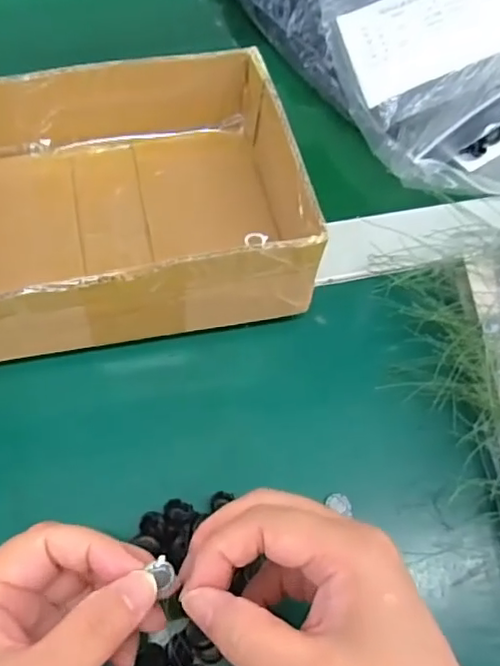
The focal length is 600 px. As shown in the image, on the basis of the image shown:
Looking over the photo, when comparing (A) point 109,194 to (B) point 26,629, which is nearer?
(B) point 26,629

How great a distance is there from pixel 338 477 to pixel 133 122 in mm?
259

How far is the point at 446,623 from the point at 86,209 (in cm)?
31.0

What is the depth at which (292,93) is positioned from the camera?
0.457 meters

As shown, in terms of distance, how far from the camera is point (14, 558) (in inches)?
8.08

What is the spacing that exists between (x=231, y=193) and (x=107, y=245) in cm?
8.6

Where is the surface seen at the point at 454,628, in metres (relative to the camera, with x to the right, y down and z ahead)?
(0.102, 0.149, 0.297)

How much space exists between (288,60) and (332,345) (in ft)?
0.717

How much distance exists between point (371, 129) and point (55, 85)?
0.651 ft

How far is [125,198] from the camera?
1.261 ft

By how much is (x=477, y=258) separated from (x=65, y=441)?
253 mm

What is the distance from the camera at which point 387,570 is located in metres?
0.201

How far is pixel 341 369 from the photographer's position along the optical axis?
35.0cm

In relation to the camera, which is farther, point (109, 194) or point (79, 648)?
point (109, 194)

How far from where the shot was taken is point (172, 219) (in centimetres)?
37.9

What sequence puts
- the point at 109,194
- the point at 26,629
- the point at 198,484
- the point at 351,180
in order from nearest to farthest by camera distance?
the point at 26,629
the point at 198,484
the point at 109,194
the point at 351,180

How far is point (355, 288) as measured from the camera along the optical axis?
0.370m

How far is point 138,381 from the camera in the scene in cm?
33.4

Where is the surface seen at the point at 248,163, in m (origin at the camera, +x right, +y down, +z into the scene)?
(-0.003, -0.107, 0.405)

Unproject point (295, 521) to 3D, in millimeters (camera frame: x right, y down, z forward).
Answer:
(16, 68, 210)

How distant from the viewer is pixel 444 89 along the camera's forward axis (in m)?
0.396

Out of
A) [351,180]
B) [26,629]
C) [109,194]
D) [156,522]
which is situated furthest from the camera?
[351,180]

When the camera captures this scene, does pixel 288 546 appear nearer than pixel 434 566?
Yes
